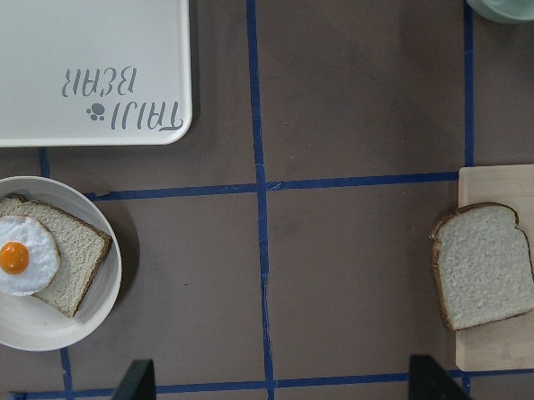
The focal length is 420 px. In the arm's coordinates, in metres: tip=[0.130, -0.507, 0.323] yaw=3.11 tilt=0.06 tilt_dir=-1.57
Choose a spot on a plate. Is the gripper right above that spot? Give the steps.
Plate: pixel (22, 323)
Going straight down, the gripper lands at: (260, 249)
Error right in the picture ~ -0.280 m
Error up in the picture ~ -0.079 m
Picture right, in the arm's axes = (cos(yaw), sin(yaw)) = (cos(3.11), sin(3.11)) = (-1.000, 0.032)
Picture up, in the arm's axes = (-sin(yaw), cos(yaw)) = (-0.032, -1.000)
Move = error right * picture right + error up * picture up = -0.280 * (-1.000, 0.032) + (-0.079) * (-0.032, -1.000) = (0.283, 0.070) m
New position = tip + move = (0.130, -0.507) + (0.283, 0.070) = (0.413, -0.437) m
Length of the move = sqrt(0.283**2 + 0.070**2) = 0.292 m
Lined up (within 0.02 m)? 0.292 >= 0.02, so no
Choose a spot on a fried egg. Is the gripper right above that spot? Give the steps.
Fried egg: pixel (17, 258)
Going straight down, the gripper lands at: (260, 249)
Error right in the picture ~ -0.262 m
Error up in the picture ~ 0.002 m
Picture right, in the arm's axes = (cos(yaw), sin(yaw)) = (cos(3.11), sin(3.11)) = (-1.000, 0.032)
Picture up, in the arm's axes = (-sin(yaw), cos(yaw)) = (-0.032, -1.000)
Move = error right * picture right + error up * picture up = -0.262 * (-1.000, 0.032) + 0.002 * (-0.032, -1.000) = (0.262, -0.010) m
New position = tip + move = (0.130, -0.507) + (0.262, -0.010) = (0.392, -0.517) m
Length of the move = sqrt(0.262**2 + (-0.010)**2) = 0.262 m
Lined up (within 0.02 m)? 0.262 >= 0.02, so no
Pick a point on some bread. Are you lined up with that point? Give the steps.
Bread: pixel (481, 251)
Going straight down, the gripper lands at: (260, 249)
Error right in the picture ~ 0.243 m
Error up in the picture ~ -0.003 m
Picture right, in the arm's axes = (cos(yaw), sin(yaw)) = (cos(3.11), sin(3.11)) = (-1.000, 0.032)
Picture up, in the arm's axes = (-sin(yaw), cos(yaw)) = (-0.032, -1.000)
Move = error right * picture right + error up * picture up = 0.243 * (-1.000, 0.032) + (-0.003) * (-0.032, -1.000) = (-0.243, 0.011) m
New position = tip + move = (0.130, -0.507) + (-0.243, 0.011) = (-0.113, -0.496) m
Length of the move = sqrt((-0.243)**2 + 0.011**2) = 0.243 m
Lined up (within 0.02 m)? 0.243 >= 0.02, so no
